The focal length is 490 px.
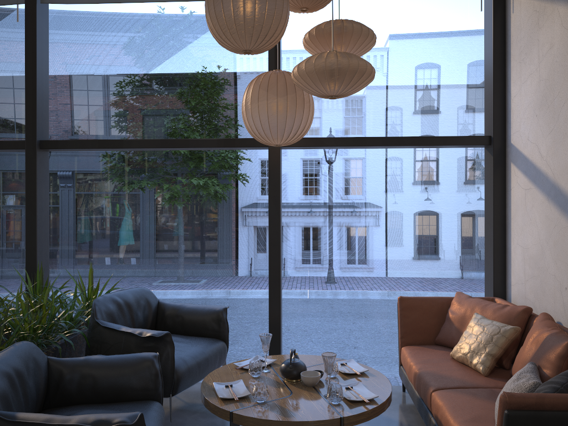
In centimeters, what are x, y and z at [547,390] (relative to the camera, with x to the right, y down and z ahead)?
(103, 69, 192)

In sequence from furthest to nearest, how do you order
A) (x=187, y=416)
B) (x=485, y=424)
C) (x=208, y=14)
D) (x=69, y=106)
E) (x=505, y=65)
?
(x=69, y=106)
(x=505, y=65)
(x=187, y=416)
(x=208, y=14)
(x=485, y=424)

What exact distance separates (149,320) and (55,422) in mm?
1967

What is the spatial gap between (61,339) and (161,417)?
1.16 metres

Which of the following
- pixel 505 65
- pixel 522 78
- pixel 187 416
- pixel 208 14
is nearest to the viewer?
pixel 208 14

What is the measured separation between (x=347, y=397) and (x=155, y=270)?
232cm

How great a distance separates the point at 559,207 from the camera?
311 centimetres

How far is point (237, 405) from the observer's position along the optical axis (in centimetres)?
251

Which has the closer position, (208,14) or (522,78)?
(208,14)

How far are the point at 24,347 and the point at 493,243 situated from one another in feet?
11.1

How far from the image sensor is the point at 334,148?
4224mm

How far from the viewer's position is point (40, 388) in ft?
8.49

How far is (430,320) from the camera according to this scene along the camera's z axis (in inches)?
151

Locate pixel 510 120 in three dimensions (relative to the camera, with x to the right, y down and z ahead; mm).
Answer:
(1781, -732, 3876)

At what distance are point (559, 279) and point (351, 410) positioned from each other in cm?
165

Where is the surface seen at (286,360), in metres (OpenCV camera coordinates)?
(0.01, 0.87, 2.90)

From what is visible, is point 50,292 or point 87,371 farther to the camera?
point 50,292

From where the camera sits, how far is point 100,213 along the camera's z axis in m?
4.34

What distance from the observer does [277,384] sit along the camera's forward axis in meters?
2.82

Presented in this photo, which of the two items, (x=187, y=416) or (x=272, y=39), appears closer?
(x=272, y=39)

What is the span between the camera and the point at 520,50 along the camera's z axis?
12.1 ft

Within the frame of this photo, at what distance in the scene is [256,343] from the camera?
14.0ft

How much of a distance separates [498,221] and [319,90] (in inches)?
83.7
